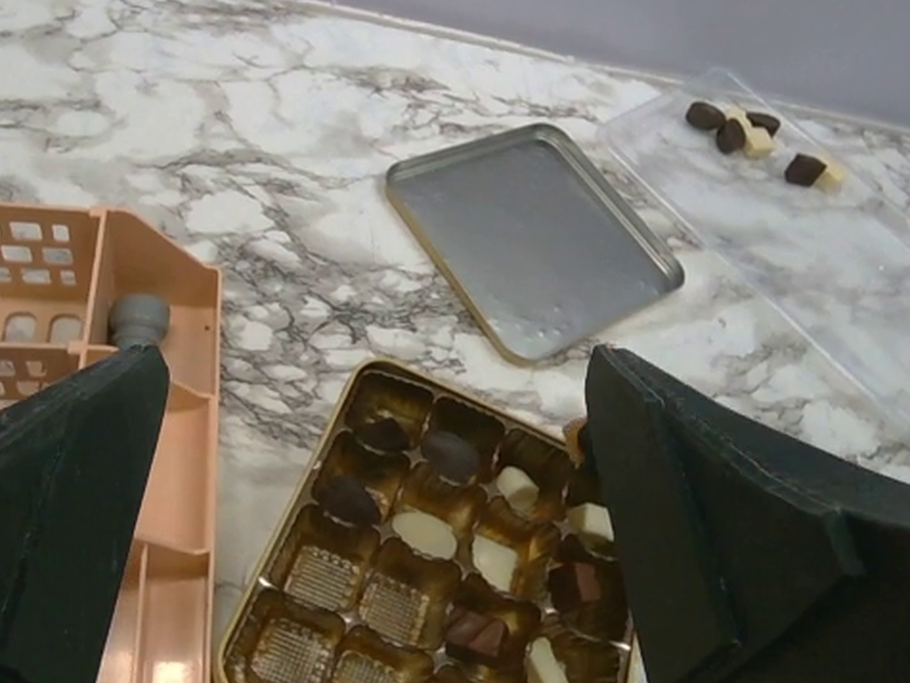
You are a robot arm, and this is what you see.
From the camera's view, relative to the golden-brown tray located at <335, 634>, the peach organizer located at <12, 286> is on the left.
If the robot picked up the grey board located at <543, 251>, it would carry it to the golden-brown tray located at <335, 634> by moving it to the left in the frame.
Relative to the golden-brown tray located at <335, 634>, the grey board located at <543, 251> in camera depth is farther.
